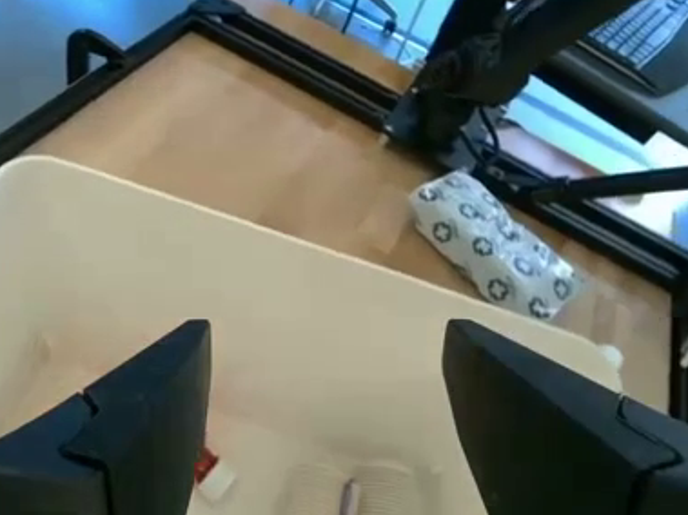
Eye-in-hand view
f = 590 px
Judge whether the spot at pixel (256, 358) lies more than 0.8 metres away from the camera. True or false? -> False
Judge whether the spot at pixel (322, 180) lies more than 0.95 metres away from the camera. True or false? -> False
Judge whether the spot at pixel (149, 488) lies more than 0.1 metres away from the camera. True or false? -> False
Judge whether the spot at pixel (75, 49) lies more than 0.3 metres away from the camera. True or false? -> True
